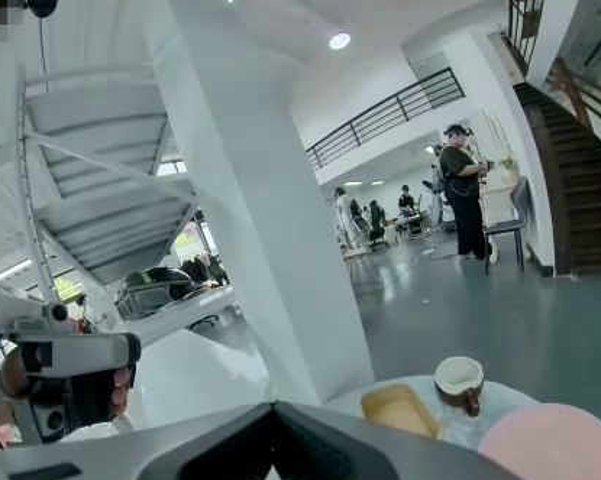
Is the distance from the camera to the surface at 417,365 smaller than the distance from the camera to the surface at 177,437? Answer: No.
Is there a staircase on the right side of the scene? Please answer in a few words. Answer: Yes, there is.
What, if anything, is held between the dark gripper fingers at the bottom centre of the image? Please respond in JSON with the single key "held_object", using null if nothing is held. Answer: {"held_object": null}
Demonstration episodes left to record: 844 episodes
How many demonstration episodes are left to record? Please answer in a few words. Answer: 844 episodes
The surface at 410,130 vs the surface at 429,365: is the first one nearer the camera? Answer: No.
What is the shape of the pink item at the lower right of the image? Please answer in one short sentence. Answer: The pink item has a rounded shape.
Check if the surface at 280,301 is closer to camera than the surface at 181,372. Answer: Yes.
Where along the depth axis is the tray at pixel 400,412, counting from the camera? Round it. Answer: 35 cm.
